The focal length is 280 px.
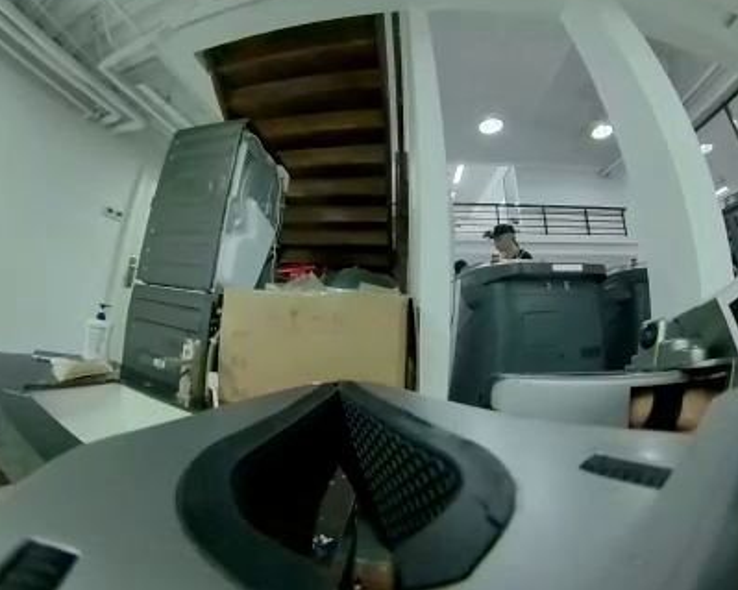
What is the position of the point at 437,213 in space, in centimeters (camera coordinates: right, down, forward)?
(23.2, -26.6, 89.4)

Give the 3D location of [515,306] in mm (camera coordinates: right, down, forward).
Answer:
(516, 52, 953)

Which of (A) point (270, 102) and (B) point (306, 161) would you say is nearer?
(A) point (270, 102)

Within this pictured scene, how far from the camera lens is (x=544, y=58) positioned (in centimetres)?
277.0

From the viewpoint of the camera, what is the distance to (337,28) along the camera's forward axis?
1235mm

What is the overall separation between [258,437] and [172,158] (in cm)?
157.2

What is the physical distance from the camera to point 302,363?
2.359 ft

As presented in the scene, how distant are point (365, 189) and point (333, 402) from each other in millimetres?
2126

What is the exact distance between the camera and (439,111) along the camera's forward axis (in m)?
0.921

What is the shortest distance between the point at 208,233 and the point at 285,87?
1.241 m

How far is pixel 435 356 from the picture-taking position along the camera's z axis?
856 mm

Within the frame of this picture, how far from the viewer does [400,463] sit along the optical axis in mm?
74

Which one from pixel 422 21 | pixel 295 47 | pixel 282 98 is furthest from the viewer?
pixel 282 98

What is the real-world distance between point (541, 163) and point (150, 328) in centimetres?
726.6

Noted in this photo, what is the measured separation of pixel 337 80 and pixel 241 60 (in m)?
0.690

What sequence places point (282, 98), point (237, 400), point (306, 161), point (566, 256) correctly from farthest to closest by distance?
point (566, 256), point (306, 161), point (282, 98), point (237, 400)

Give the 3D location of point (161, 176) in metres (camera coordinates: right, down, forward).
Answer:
(-1.042, -0.560, 1.094)

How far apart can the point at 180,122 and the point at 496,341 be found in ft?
8.993

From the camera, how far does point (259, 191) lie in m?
1.270

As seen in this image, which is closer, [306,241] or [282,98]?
[282,98]

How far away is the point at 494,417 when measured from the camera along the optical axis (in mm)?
76

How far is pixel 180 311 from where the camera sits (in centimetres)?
103.0
